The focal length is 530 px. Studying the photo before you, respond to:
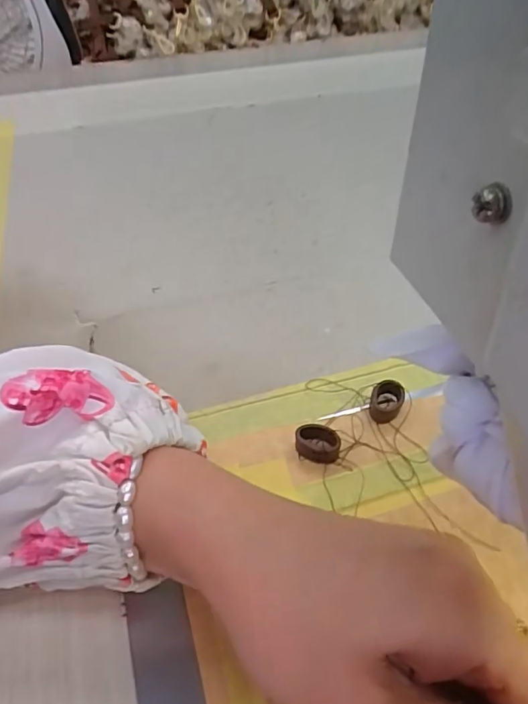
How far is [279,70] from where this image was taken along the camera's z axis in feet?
2.059

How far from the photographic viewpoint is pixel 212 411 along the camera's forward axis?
0.865 ft

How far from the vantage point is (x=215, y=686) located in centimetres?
18.1

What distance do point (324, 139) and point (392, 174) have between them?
0.135 meters

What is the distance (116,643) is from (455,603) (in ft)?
0.417

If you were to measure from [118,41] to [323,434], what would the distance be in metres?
0.816

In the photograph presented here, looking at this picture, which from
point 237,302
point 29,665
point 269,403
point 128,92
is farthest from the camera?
point 128,92

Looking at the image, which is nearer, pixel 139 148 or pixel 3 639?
pixel 3 639

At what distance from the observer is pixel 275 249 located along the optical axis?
36.4 cm

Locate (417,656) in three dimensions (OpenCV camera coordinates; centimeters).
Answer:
(4.0, 7.9, 13.8)

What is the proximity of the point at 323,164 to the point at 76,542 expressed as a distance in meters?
0.516

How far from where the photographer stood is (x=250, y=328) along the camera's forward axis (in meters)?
0.307

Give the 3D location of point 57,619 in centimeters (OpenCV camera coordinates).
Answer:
(-7.9, 10.2, 20.3)

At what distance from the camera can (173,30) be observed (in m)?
0.821

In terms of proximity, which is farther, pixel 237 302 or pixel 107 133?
pixel 107 133

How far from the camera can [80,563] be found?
17.1 centimetres

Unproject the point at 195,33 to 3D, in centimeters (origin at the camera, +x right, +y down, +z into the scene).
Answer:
(-10.4, -48.7, 81.5)

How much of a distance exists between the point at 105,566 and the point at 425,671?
0.327ft

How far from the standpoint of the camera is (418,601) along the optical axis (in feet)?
0.444

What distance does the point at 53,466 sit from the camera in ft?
0.540

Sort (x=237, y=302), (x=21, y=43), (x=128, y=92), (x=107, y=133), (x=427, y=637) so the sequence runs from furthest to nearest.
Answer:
1. (x=21, y=43)
2. (x=128, y=92)
3. (x=107, y=133)
4. (x=237, y=302)
5. (x=427, y=637)

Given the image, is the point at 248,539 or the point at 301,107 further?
the point at 301,107

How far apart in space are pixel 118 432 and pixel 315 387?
128mm
